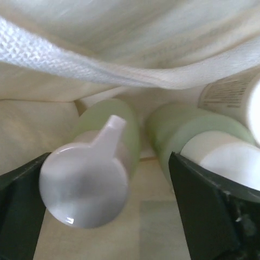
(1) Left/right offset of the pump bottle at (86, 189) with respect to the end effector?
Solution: 0.011 m left
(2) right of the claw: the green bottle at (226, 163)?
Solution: yes
